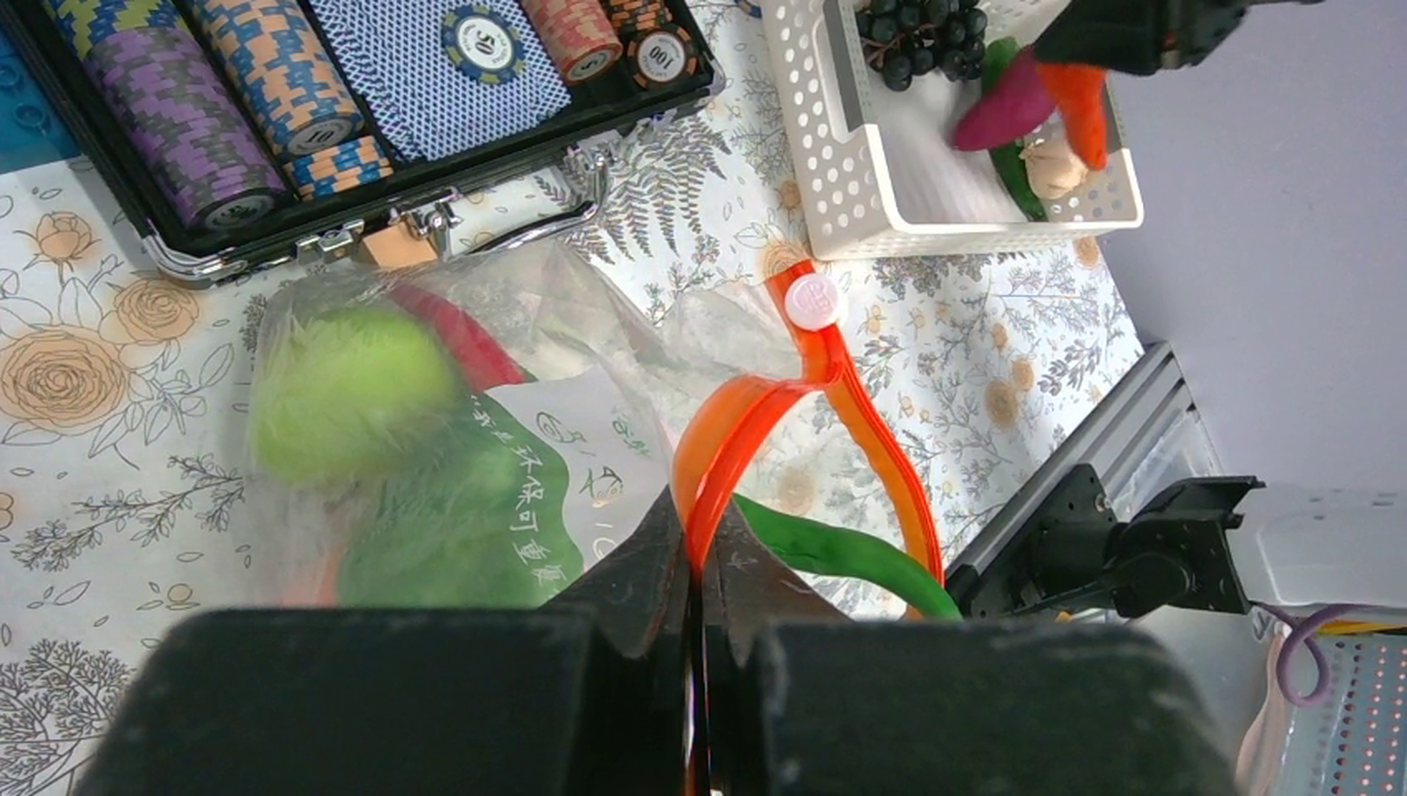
The depth of the basket located at [856, 224] is 43.3 cm.
The lime-green ball located at [359, 385] is roughly 7.7 cm across.
The lime-green ball located at [359, 385] is at a depth of 26.3 cm.
The Euclidean distance from the lime-green ball located at [359, 385] to the basket located at [856, 224] measures 29.6 cm.
